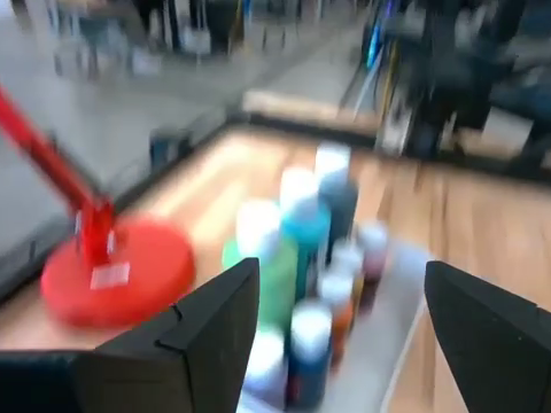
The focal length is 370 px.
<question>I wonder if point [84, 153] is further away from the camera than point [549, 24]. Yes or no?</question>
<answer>yes</answer>
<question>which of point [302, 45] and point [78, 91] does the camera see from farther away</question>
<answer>point [302, 45]</answer>
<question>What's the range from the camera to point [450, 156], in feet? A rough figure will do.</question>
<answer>approximately 2 feet</answer>
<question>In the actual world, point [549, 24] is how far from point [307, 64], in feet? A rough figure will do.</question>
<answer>approximately 11 feet</answer>
